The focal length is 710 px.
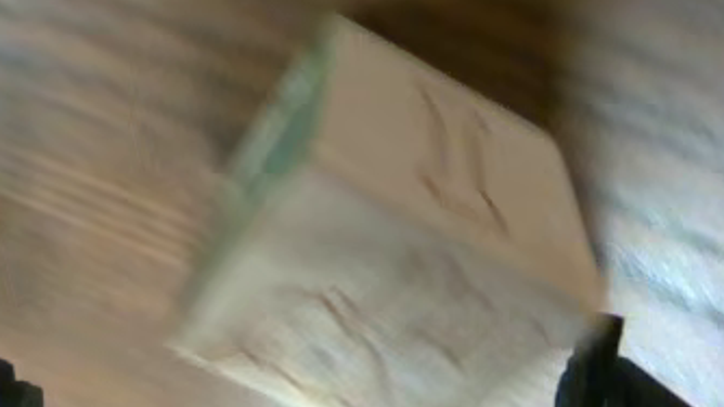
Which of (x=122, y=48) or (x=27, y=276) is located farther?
(x=27, y=276)

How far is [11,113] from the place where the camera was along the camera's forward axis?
9.0 cm

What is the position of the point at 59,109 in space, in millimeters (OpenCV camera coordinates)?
(-41, -13, 89)

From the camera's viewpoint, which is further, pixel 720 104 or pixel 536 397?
pixel 536 397

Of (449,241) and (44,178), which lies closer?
(449,241)

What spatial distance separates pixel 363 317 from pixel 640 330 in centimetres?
5.5

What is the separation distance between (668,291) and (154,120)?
0.073m

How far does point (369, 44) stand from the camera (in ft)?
0.261

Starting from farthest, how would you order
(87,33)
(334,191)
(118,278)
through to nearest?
(118,278) > (87,33) > (334,191)

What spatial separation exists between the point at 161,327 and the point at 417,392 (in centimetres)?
5.5

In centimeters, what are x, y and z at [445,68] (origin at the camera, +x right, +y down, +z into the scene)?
(0.9, -1.6, 8.4)

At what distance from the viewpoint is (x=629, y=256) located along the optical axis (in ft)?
0.326

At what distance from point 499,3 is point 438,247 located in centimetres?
3.1

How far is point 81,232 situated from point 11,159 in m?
0.015

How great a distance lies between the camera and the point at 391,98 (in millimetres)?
73

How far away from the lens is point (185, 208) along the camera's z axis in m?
0.099

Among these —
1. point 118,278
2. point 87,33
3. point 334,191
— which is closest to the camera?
point 334,191

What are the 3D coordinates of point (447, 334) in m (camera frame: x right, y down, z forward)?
(0.008, 0.012, 0.070)

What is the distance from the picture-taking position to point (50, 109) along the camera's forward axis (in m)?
0.089

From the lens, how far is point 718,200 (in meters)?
0.094

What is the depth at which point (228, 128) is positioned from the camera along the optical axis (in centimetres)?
9.0

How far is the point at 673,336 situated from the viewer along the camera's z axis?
108 millimetres

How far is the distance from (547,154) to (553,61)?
11 millimetres
